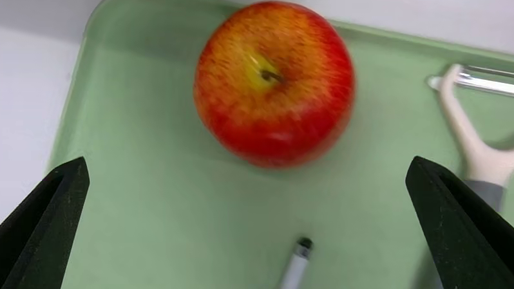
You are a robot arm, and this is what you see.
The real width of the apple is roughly eight centimetres.
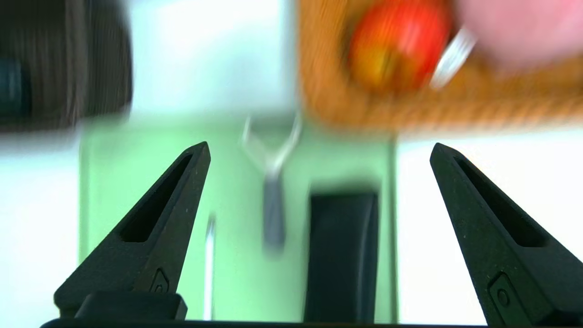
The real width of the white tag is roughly two centimetres.
